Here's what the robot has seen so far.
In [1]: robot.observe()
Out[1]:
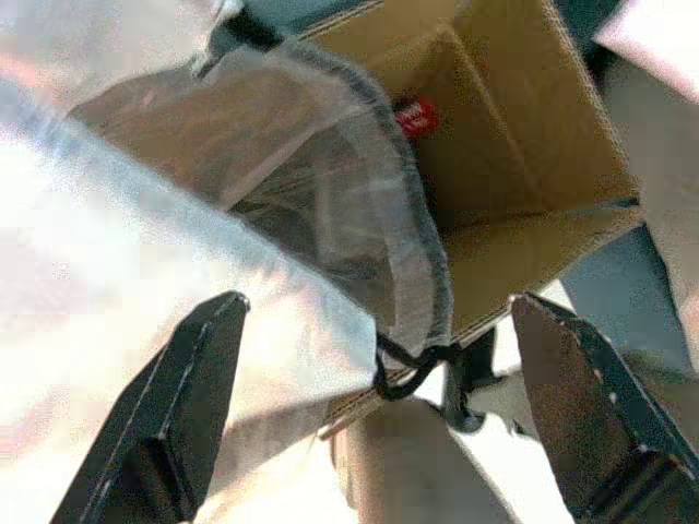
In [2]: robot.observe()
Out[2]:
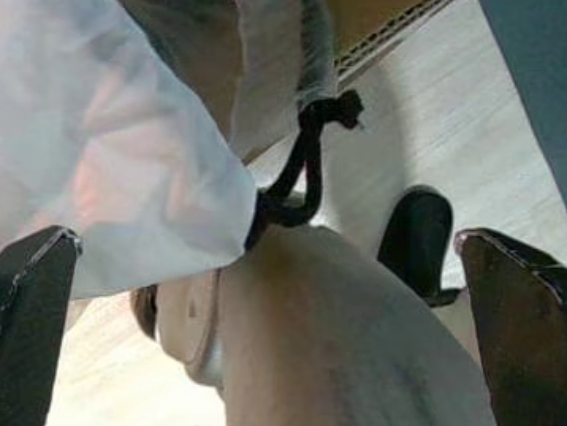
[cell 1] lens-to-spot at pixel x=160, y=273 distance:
5 inches
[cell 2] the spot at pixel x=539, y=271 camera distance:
4 inches
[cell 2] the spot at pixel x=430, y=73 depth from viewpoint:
27 inches
